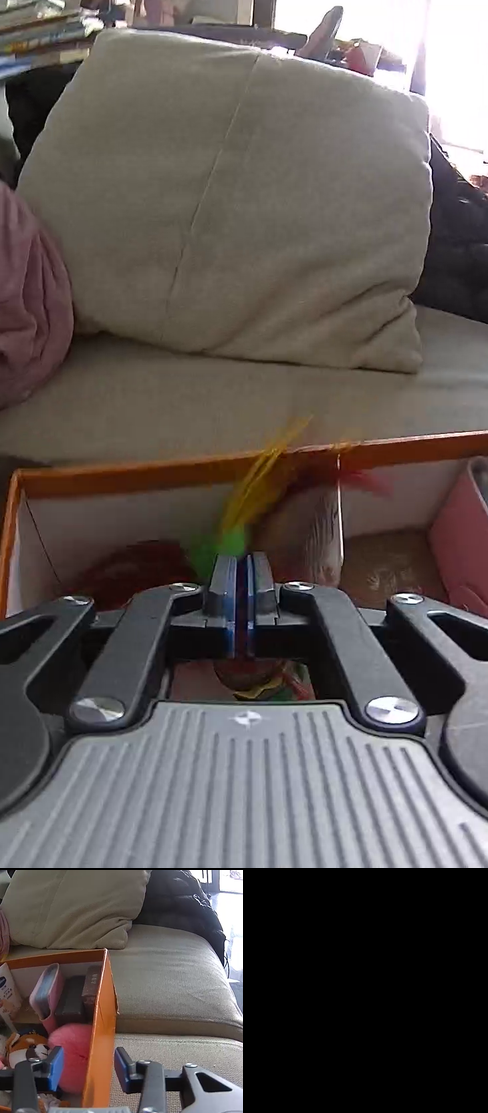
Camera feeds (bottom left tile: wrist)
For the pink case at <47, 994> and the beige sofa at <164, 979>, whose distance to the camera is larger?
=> The beige sofa lies farther out.
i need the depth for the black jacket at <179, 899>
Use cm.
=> The depth is 51.7 centimeters.
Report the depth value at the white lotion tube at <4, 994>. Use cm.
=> Maybe 30.2 centimeters.
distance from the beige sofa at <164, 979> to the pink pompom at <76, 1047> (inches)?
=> Best guess: 9.4 inches.
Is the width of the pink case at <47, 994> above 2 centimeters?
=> yep
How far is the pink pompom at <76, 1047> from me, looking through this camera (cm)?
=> Roughly 21.8 centimeters from the viewpoint.
